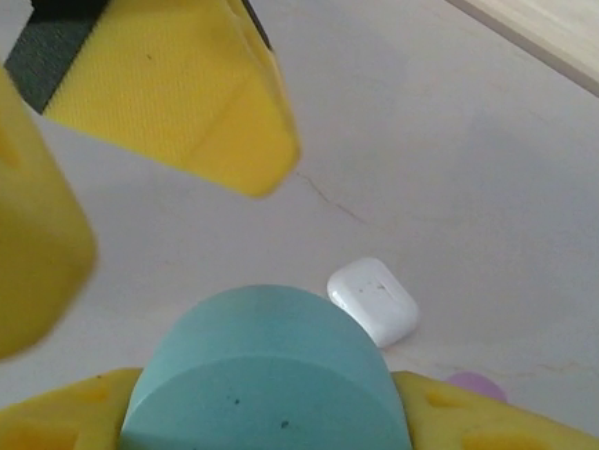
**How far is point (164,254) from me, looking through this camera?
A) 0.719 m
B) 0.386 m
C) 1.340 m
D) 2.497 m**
B) 0.386 m

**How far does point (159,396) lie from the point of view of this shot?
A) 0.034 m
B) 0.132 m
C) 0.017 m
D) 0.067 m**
D) 0.067 m

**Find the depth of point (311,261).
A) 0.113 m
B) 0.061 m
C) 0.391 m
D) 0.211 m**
C) 0.391 m

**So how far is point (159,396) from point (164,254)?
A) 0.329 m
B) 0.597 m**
A) 0.329 m

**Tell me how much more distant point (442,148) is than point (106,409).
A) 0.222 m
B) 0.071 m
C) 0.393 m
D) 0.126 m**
C) 0.393 m

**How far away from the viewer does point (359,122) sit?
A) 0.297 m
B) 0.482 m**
B) 0.482 m

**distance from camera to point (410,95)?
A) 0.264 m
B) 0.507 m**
B) 0.507 m

